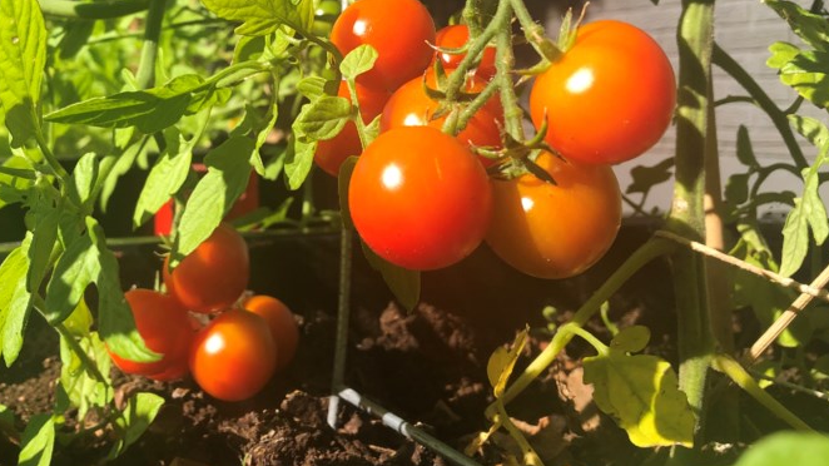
Prompt: Find the true width of the small cherry tomato at pixel [420, 198].
Response: 3.8 cm

Prompt: Would a 8.7 cm slot accommodate the ripe red tomato at pixel [606, 94] widthwise?
Response: yes

Prompt: Report the depth value at the ripe red tomato at pixel [606, 94].
Response: 26.4 cm

